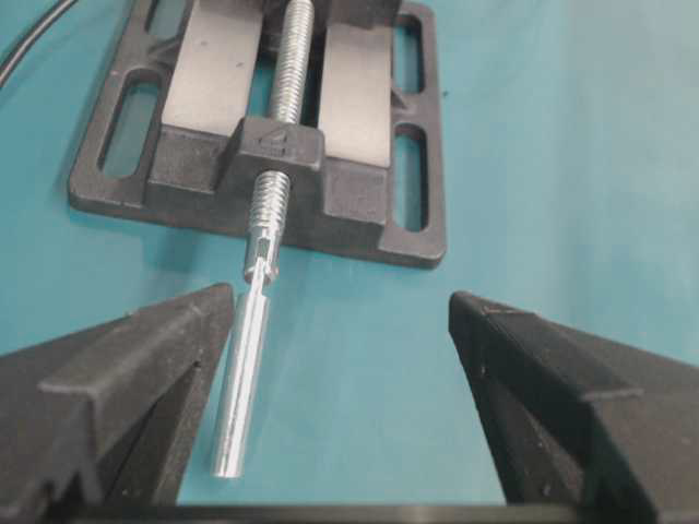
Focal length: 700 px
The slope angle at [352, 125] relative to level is 1 deg.
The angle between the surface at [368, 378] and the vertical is 90 deg.
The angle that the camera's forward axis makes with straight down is 37 deg.
